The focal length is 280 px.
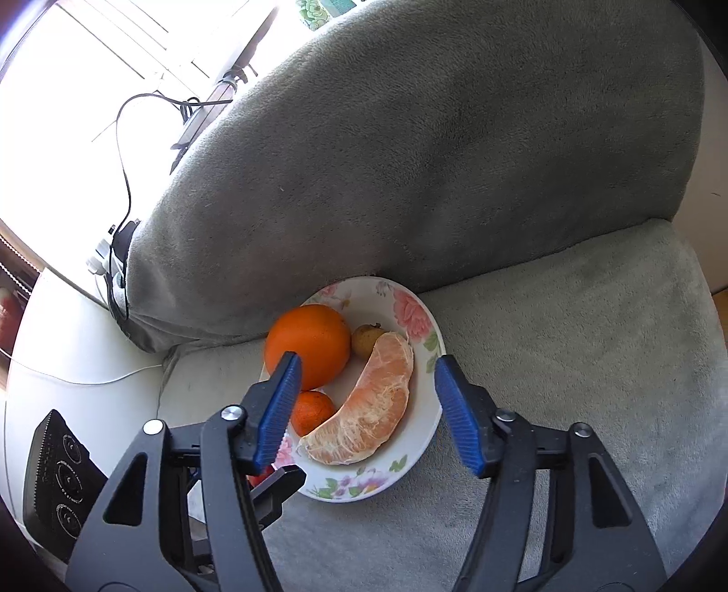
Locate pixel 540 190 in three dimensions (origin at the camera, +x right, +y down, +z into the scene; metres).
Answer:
(0.098, -0.054, 0.128)

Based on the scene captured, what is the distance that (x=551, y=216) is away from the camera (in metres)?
0.144

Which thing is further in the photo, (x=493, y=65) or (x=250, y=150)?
(x=250, y=150)

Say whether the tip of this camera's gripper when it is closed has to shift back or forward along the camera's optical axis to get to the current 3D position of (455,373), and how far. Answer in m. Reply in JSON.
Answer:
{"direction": "back", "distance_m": 0.033}

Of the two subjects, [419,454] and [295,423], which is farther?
[295,423]

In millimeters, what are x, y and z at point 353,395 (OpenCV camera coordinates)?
(-8, 73, 181)

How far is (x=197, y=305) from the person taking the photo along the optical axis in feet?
0.821

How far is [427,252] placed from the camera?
19.1cm

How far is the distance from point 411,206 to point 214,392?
0.367 meters

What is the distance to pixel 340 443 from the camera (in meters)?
0.165

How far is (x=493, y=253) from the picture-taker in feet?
0.595

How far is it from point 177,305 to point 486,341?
29.4 cm

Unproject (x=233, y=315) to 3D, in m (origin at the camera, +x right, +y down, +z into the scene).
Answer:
(-0.144, 0.030, 0.280)

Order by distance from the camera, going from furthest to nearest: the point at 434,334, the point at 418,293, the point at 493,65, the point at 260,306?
the point at 260,306 > the point at 418,293 > the point at 434,334 > the point at 493,65

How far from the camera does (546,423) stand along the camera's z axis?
12.5cm

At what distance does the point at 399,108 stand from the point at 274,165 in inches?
2.82

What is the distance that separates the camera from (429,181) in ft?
0.447

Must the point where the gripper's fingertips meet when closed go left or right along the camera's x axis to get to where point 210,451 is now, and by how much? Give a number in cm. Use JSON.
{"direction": "left", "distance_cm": 4.1}

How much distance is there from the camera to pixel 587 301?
14.1cm

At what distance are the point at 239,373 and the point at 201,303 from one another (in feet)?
0.414

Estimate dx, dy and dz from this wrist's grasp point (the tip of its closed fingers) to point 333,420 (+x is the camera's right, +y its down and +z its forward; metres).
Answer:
(-0.024, 0.056, 0.049)

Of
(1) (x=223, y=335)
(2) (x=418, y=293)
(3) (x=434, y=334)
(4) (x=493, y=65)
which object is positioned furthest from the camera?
(1) (x=223, y=335)

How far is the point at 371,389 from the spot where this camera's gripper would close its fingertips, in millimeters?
56

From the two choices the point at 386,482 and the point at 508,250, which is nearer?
the point at 386,482

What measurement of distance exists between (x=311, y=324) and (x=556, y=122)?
19.6 cm

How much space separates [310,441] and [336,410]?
3.9cm

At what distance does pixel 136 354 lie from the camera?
458 mm
